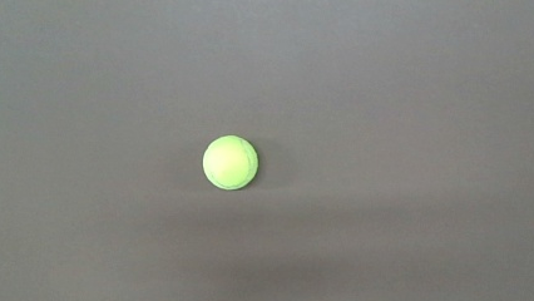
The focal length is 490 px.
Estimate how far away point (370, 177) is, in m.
0.633
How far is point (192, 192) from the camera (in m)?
0.640
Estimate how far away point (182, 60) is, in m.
0.606
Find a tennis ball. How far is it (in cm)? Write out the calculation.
Location: (230, 157)
Edges: (203, 163), (257, 163)
Apparent size = 257 − 203 = 54 px
Physical size ≈ 6.5 cm
Depth = focal length × physical size ÷ apparent size = 490 × 6.5 ÷ 54 = 59.0 cm
